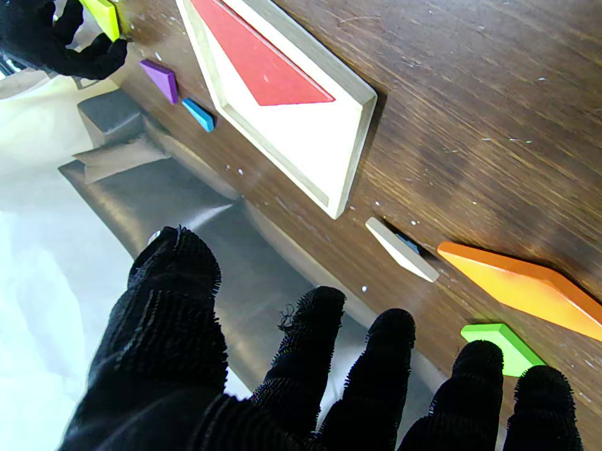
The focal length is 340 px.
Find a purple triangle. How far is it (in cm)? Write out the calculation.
Location: (162, 76)
Opposite edges: (150, 60), (178, 95)
Span in pixels = √((178 − 150)² + (95 − 60)²) = 45 px
Actual span ≈ 5.5 cm
Distance = focal length × actual span ÷ span in pixels = 340 × 5.5 ÷ 45 = 41.6 cm
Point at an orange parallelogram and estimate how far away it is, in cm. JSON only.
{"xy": [524, 285], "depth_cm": 17.2}
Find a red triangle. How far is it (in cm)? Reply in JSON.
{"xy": [279, 83], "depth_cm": 20.3}
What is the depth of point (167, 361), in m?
0.06
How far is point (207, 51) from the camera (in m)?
0.26
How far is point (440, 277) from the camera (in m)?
0.26
